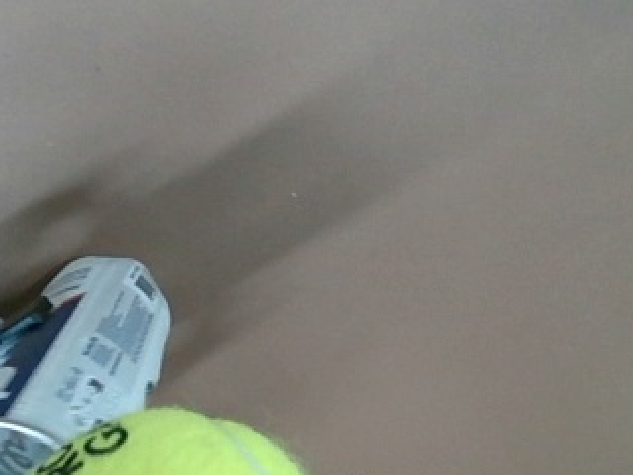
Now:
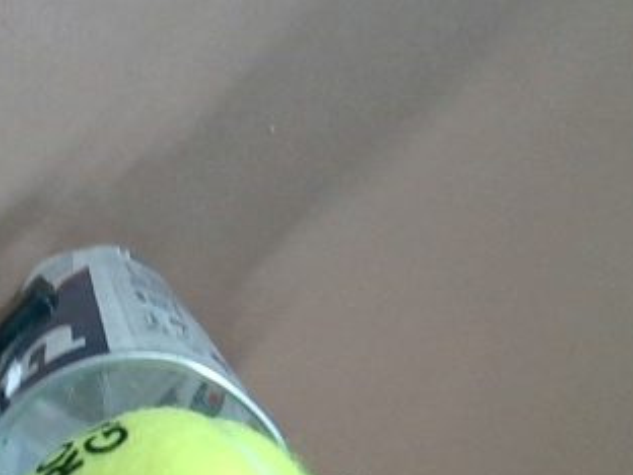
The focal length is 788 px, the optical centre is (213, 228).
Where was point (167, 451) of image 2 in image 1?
moved
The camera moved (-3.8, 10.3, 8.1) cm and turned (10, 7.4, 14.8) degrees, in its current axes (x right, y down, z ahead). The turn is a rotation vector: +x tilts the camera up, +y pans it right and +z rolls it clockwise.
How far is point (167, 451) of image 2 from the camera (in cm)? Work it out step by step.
Same point in image 1: it moved, so can't triangulate
Depth by eye ≈ 13.1 cm
